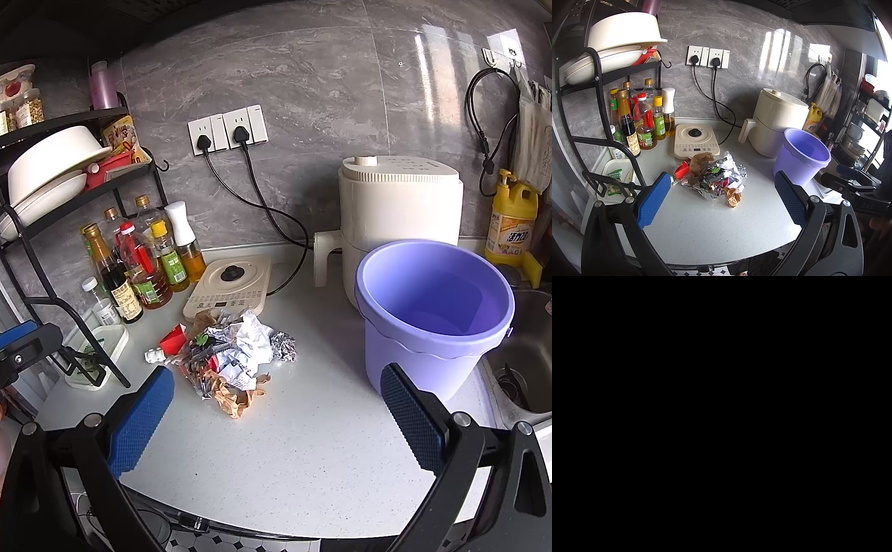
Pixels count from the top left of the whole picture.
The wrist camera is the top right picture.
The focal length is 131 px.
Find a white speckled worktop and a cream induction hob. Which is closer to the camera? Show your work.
White speckled worktop: at (700, 223), depth ≈ 27.1 cm
Cream induction hob: at (696, 142), depth ≈ 50.1 cm
Compare the depths: 27.1 < 50.1
Closer: white speckled worktop
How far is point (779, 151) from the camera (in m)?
0.419
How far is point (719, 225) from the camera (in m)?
0.273
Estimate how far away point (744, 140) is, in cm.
54.9
